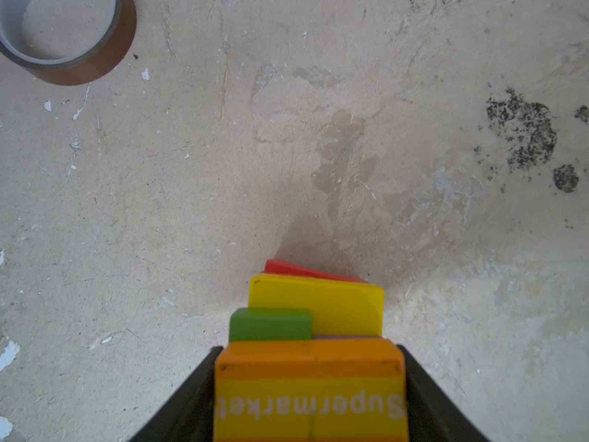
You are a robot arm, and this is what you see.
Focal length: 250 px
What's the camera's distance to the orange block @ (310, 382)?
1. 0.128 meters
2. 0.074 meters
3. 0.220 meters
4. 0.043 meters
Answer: 2
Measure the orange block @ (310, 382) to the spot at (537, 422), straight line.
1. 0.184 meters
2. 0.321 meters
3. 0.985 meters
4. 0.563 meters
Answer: 1
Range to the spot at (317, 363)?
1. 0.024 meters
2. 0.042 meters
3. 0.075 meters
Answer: 3
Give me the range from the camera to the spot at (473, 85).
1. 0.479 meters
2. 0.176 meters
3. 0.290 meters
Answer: 2
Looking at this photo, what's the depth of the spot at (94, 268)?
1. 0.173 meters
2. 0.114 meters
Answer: 1
